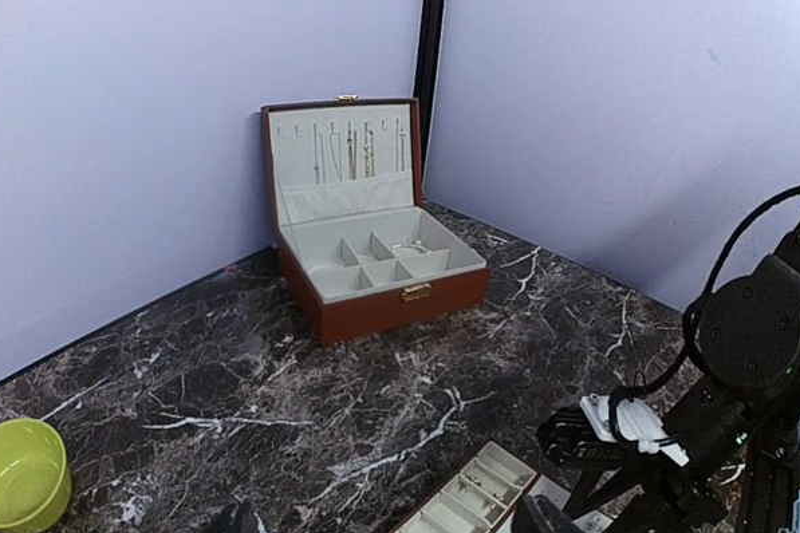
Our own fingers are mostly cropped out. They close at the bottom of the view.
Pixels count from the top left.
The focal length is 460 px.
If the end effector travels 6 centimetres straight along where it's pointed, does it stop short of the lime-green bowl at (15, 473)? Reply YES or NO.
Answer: YES
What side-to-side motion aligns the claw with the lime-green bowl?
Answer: Left 33.8 centimetres
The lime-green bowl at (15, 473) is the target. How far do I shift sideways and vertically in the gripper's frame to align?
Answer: Left 33.8 centimetres; down 20.0 centimetres
